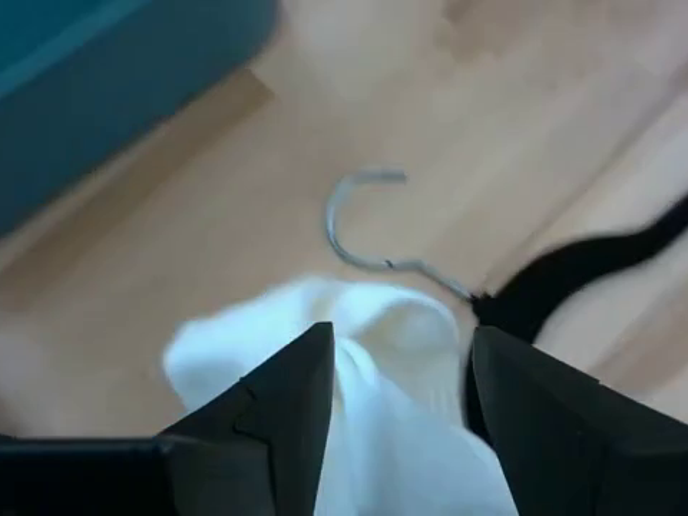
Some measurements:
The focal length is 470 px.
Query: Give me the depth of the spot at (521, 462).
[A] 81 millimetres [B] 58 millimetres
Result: [A]
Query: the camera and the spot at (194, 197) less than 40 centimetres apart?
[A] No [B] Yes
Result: [B]
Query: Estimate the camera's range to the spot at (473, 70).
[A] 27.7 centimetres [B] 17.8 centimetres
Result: [A]
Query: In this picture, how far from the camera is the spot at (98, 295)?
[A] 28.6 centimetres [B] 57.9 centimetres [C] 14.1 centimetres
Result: [A]
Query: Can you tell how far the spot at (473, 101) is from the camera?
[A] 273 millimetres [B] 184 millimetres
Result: [A]
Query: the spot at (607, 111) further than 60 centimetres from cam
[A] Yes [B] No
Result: [B]
